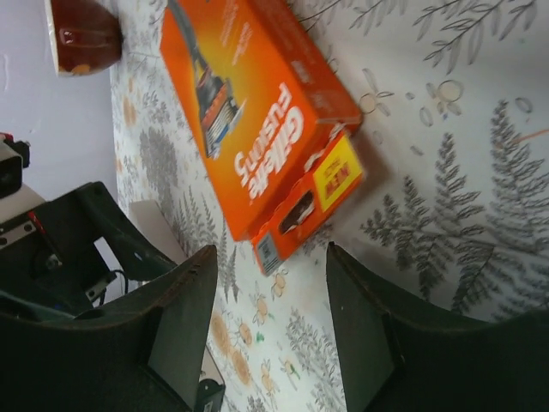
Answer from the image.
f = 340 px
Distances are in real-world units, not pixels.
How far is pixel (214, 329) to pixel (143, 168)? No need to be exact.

25 cm

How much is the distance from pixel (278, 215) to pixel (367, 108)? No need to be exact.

7 cm

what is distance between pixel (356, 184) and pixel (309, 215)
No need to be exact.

3 cm

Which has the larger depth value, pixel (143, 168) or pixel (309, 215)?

pixel (143, 168)

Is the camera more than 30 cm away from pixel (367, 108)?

no

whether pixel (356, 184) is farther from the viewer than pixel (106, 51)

no

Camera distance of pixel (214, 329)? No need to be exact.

32 cm

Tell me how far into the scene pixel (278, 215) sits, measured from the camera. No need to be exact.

17 cm

